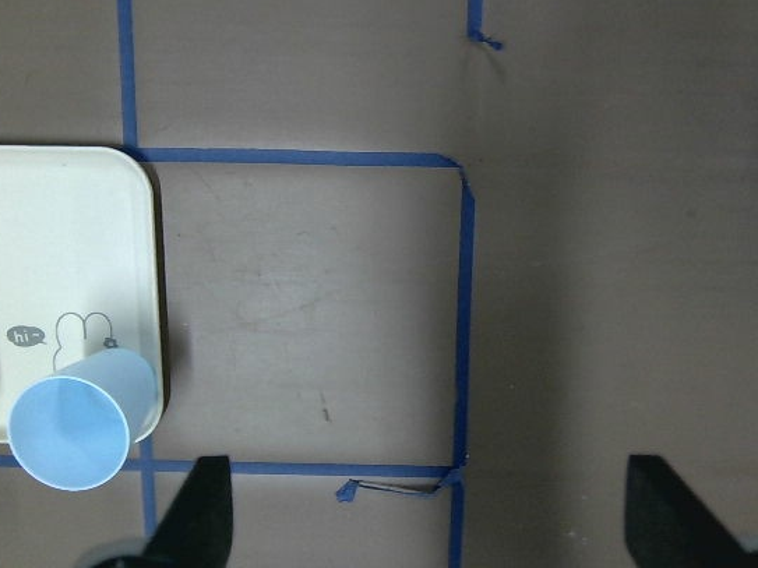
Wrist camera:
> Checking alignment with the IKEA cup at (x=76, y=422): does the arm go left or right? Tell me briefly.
To line up with the IKEA cup at (x=76, y=422), the gripper must shift left.
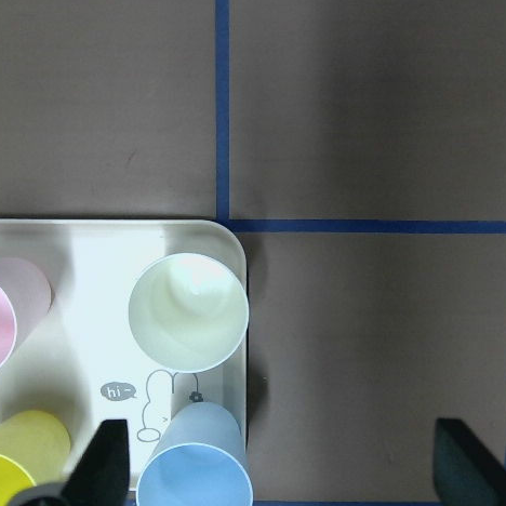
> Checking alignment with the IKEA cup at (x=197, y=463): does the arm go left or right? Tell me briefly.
To line up with the IKEA cup at (x=197, y=463), the gripper must shift left.
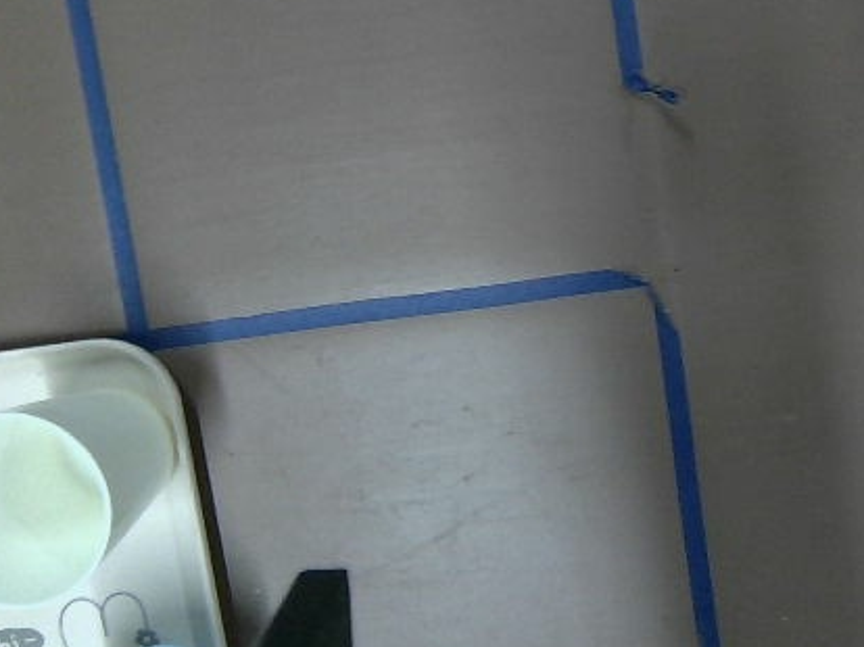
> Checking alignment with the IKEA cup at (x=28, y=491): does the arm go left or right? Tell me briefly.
To line up with the IKEA cup at (x=28, y=491), the gripper must shift left.
